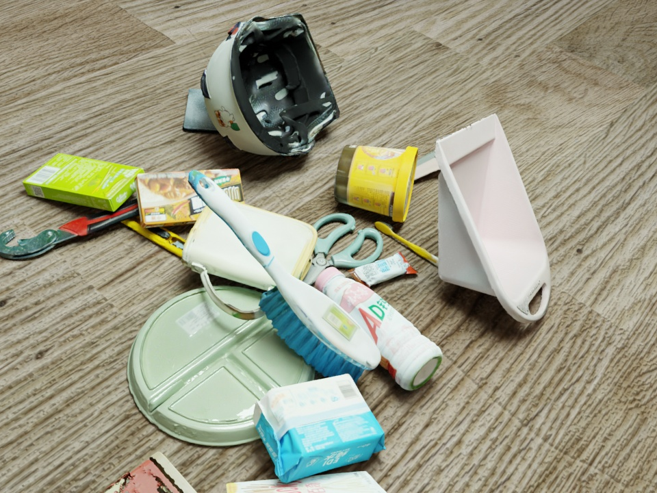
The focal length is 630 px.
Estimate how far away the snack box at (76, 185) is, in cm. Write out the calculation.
Opposite edges: (33, 172), (135, 191)
True span parallel to the image plane ≈ 15.4 cm
Span in the image = √((135 − 33)² + (191 − 172)²) = 104 px
Distance = focal length × true span / span in the image = 630 × 15.4 / 104 = 93.3 cm
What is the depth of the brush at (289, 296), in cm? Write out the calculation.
Opposite edges: (188, 180), (376, 366)
True span parallel to the image plane ≈ 30.9 cm
Span in the image = √((376 − 188)² + (366 − 180)²) = 264 px
Distance = focal length × true span / span in the image = 630 × 30.9 / 264 = 73.7 cm
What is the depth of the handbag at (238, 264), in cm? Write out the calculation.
Opposite edges: (186, 239), (305, 276)
True span parallel to the image plane ≈ 16.7 cm
Span in the image = √((305 − 186)² + (276 − 239)²) = 125 px
Distance = focal length × true span / span in the image = 630 × 16.7 / 125 = 84.2 cm
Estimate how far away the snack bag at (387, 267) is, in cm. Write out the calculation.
Opposite edges: (353, 278), (408, 262)
True span parallel to the image plane ≈ 8.4 cm
Span in the image = √((408 − 353)² + (278 − 262)²) = 57 px
Distance = focal length × true span / span in the image = 630 × 8.4 / 57 = 92.8 cm
